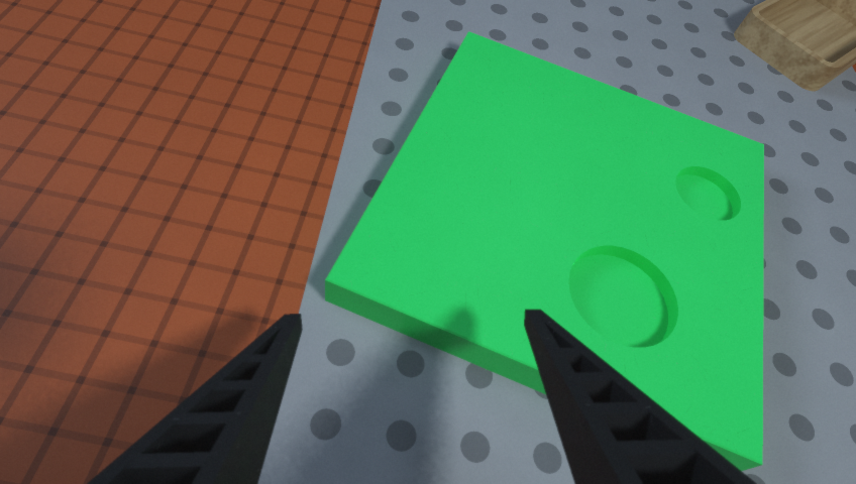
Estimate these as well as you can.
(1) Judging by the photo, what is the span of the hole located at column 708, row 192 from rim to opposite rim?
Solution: 0.028 m.
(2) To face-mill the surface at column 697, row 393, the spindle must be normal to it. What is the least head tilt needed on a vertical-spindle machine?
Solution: 0°.
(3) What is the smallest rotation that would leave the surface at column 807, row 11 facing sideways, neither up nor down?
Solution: 90°.
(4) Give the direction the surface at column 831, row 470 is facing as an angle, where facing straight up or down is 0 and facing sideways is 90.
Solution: 0°.
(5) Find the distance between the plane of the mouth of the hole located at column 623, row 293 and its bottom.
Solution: 0.006 m.
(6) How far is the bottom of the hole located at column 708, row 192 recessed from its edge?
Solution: 0.005 m.
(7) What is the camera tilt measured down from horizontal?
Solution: 56°.
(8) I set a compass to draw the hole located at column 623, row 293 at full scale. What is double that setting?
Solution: 0.039 m.
